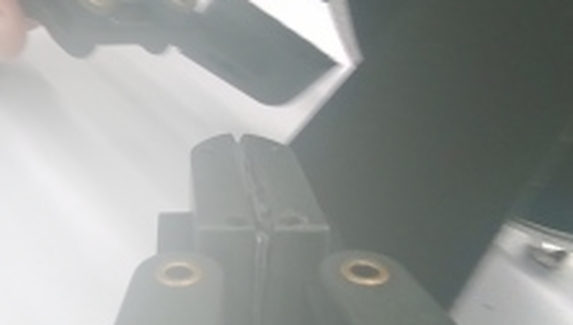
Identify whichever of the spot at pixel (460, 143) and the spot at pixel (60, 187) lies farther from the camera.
the spot at pixel (60, 187)
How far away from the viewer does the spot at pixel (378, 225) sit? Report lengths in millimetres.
~101 mm
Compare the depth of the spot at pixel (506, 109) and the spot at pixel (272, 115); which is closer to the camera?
the spot at pixel (506, 109)
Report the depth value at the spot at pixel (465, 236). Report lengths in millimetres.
~101 mm
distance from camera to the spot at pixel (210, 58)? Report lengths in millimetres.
~158 mm
